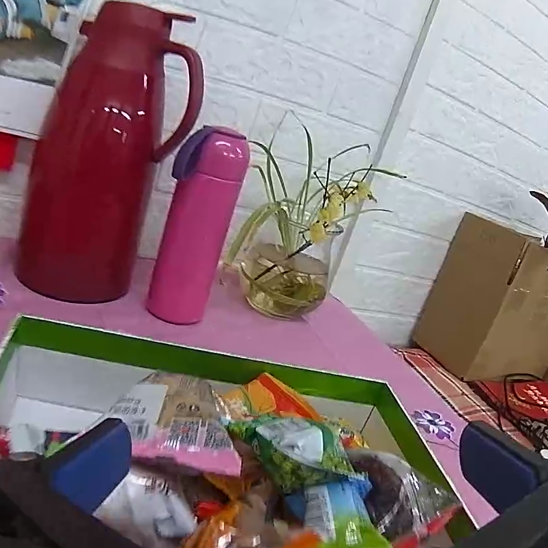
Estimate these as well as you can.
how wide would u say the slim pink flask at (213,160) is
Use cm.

Roughly 6.0cm.

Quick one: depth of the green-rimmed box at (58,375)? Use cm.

Roughly 32.1cm.

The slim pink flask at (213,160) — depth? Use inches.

Roughly 17.6in.

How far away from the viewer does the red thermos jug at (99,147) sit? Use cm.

Roughly 43.7cm.

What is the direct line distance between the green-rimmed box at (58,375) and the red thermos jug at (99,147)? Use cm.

Roughly 22.9cm.

